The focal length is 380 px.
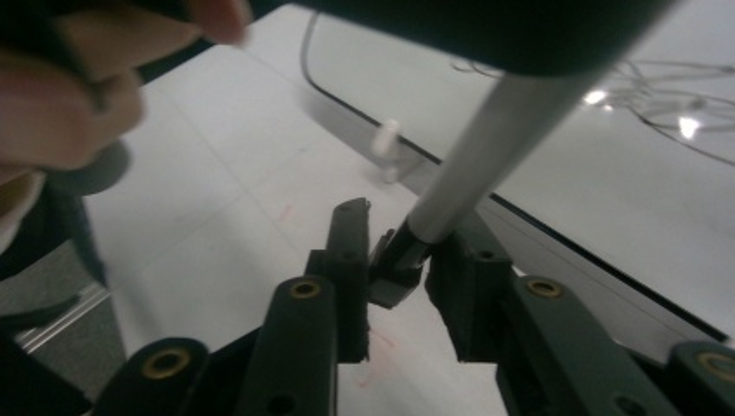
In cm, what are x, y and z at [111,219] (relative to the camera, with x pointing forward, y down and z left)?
(28.4, 0.9, 19.3)

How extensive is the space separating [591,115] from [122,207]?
1.034ft

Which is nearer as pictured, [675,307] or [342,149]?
[675,307]

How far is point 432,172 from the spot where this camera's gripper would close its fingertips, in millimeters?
126

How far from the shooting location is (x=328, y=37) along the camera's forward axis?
0.262m

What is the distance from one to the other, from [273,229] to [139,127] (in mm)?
221

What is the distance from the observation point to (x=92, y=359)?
96.0 centimetres

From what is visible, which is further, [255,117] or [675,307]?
[255,117]

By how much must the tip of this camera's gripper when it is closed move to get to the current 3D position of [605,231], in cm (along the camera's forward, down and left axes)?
(2.8, 0.2, -8.1)

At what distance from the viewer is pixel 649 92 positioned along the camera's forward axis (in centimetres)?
13.4

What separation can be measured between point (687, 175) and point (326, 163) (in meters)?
0.193

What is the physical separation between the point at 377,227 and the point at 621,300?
4.77 inches

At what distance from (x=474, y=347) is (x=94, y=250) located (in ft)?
0.952

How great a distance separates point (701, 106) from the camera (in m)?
0.124

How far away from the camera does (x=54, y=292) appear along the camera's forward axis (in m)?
1.127

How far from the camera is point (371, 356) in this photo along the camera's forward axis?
174 mm

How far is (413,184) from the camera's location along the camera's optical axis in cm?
22.9

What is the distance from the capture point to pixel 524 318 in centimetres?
6.2

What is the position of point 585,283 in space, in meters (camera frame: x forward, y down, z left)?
(0.168, 0.034, -0.098)

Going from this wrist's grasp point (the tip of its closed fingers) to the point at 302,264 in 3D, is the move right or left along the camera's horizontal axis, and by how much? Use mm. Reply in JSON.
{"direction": "left", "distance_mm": 45}

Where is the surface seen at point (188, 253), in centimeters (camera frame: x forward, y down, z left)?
(24.3, 3.0, 11.6)

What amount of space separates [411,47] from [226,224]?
161 mm

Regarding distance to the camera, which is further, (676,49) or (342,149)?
(342,149)

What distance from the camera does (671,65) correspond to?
13.0cm

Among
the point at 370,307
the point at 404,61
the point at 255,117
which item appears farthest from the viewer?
the point at 255,117

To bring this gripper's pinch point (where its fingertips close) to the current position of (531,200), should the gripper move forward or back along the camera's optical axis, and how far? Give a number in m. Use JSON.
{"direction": "forward", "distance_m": 0.048}

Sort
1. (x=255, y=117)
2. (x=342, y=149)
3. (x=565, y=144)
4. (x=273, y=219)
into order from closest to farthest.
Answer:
(x=565, y=144)
(x=273, y=219)
(x=342, y=149)
(x=255, y=117)
